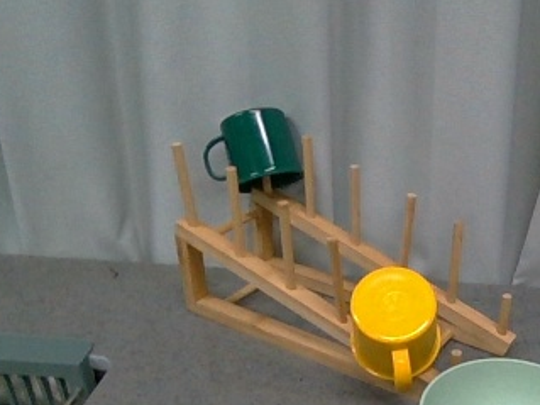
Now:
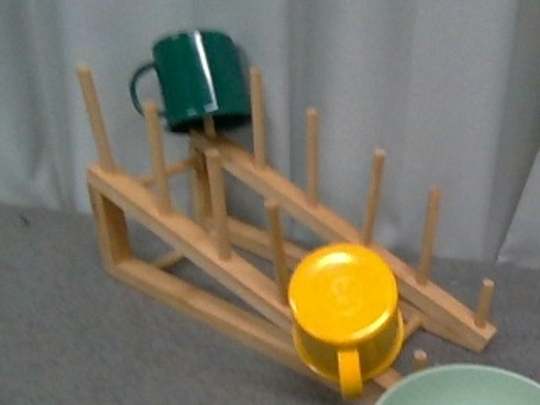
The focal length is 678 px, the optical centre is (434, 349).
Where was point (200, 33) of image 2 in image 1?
[259, 110]
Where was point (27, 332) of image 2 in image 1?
[131, 358]
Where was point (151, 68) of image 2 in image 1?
[220, 141]
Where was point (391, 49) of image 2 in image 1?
[415, 113]
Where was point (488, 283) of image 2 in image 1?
[507, 297]
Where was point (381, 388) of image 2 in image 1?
[425, 383]
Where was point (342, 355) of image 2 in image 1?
[396, 353]
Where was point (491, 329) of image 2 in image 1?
[512, 336]
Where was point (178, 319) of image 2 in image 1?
[251, 342]
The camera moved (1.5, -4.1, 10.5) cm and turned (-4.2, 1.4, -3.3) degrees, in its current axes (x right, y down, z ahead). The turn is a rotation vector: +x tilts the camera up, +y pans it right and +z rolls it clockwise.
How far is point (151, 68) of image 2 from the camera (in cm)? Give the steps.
In image 1: (220, 141)
Lens distortion: small
Corrected for the turn = (220, 141) rotated by (4.2, -1.4, 3.3) degrees = (210, 70)
Shift in x = 210 - 151 = 59 px
Pixels from centre = 210 - 434 = -224 px
Depth = (focal length × move right - pixels from centre × move ahead) / shift = (678 × 1.5 - (-224) × 10.5) / 59 = (1017 - (-2352)) / 59 = 3369 / 59 = 57.1 cm
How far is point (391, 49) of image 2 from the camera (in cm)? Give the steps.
In image 1: (415, 113)
Lens distortion: small
Corrected for the turn = (415, 113) rotated by (4.2, -1.4, 3.3) degrees = (413, 54)
Shift in x = 413 - 391 = 22 px
Pixels from centre = 413 - 434 = -21 px
Depth = (focal length × move right - pixels from centre × move ahead) / shift = (678 × 1.5 - (-21) × 10.5) / 22 = (1017 - (-220.5)) / 22 = 1237.5 / 22 = 56.2 cm
